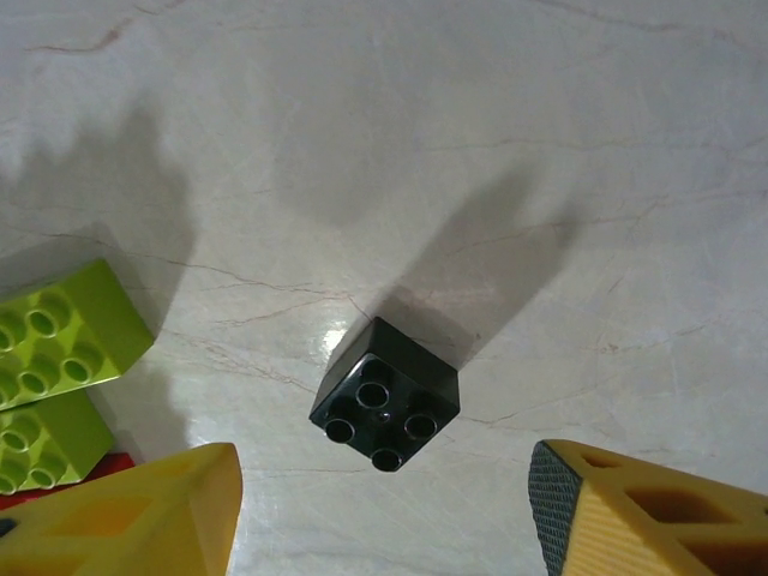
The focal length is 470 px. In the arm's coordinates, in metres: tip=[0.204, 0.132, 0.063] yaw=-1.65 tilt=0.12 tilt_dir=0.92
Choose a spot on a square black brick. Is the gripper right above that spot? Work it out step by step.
Square black brick: at (388, 395)
Spot straight below the gripper: (398, 370)
Error right in the picture: about -0.003 m
Error up in the picture: about -0.005 m
Picture right, in the arm's axes = (cos(yaw), sin(yaw)) = (cos(-1.65), sin(-1.65)) = (-0.079, -0.997)
Picture up, in the arm's axes = (-sin(yaw), cos(yaw)) = (0.997, -0.079)
Move = error right * picture right + error up * picture up = -0.003 * (-0.079, -0.997) + (-0.005) * (0.997, -0.079) = (-0.005, 0.003) m
Goal = tip + move = (0.204, 0.132) + (-0.005, 0.003) = (0.199, 0.135) m
Distance to move = sqrt((-0.005)^2 + 0.003^2) = 0.006 m
Lined up (within 0.02 m)? 0.006 < 0.02, so yes
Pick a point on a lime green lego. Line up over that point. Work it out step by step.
Lime green lego: at (76, 333)
Spot straight below the gripper: (398, 370)
Error right in the picture: about -0.091 m
Error up in the picture: about 0.008 m
Picture right, in the arm's axes = (cos(yaw), sin(yaw)) = (cos(-1.65), sin(-1.65)) = (-0.079, -0.997)
Picture up, in the arm's axes = (-sin(yaw), cos(yaw)) = (0.997, -0.079)
Move = error right * picture right + error up * picture up = -0.091 * (-0.079, -0.997) + 0.008 * (0.997, -0.079) = (0.015, 0.090) m
Goal = tip + move = (0.204, 0.132) + (0.015, 0.090) = (0.219, 0.222) m
Distance to move = sqrt(0.015^2 + 0.090^2) = 0.091 m
Lined up already (within 0.02 m)? 0.091 >= 0.02, so no
